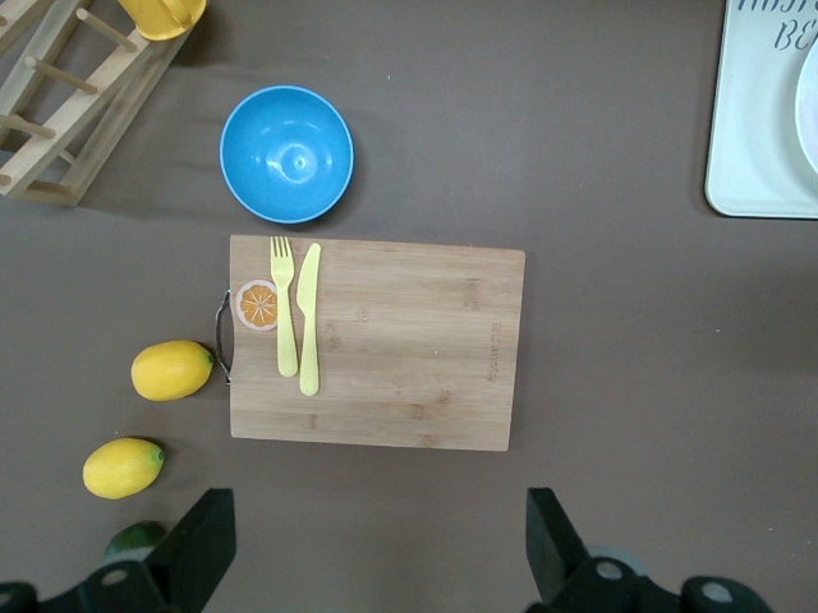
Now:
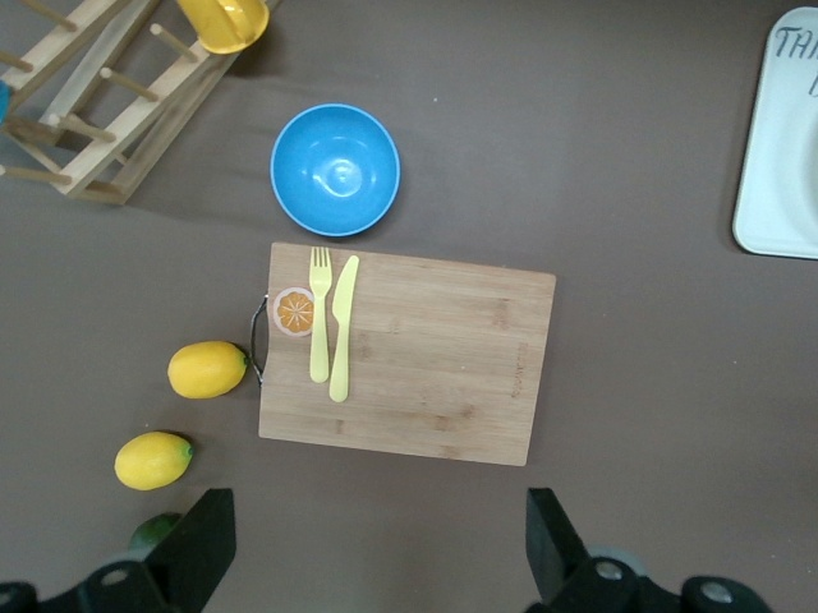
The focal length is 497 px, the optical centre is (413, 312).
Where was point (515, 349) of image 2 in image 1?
[489, 330]
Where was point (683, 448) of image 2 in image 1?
[670, 423]
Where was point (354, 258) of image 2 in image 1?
[316, 246]
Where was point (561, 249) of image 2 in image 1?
[529, 224]
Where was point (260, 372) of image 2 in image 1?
[227, 370]
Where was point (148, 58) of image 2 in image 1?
[88, 52]
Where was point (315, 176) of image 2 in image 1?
[268, 163]
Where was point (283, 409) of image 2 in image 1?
[253, 406]
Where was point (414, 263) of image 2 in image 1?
[378, 247]
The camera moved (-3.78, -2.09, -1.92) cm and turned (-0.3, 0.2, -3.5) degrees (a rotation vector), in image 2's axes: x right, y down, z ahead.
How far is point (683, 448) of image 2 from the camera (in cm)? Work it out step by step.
Same point in image 1: (670, 423)
Lens distortion: small
With the camera's turn undone = (670, 423) rotated by (0.3, -0.2, 3.5) degrees = (660, 435)
Parallax in x = 660 - 683 = -23 px
Pixels from centre = 660 - 413 = 247 px
Depth = (focal length * move right - pixels from centre * move ahead) / parallax = (497 * (-3.78) - 247 * (-1.92)) / (-23) = (-1878.66 - (-474.24)) / (-23) = -1404.42 / (-23) = 61.1 cm
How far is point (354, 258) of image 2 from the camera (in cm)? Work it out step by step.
Same point in image 1: (316, 246)
Lens distortion: small
With the camera's turn undone = (316, 246) rotated by (0.3, -0.2, 3.5) degrees = (318, 237)
Parallax in x = 318 - 354 = -36 px
Pixels from centre = 318 - 413 = -95 px
Depth = (focal length * move right - pixels from centre * move ahead) / parallax = (497 * (-3.78) - (-95) * (-1.92)) / (-36) = (-1878.66 - 182.4) / (-36) = -2061.06 / (-36) = 57.3 cm
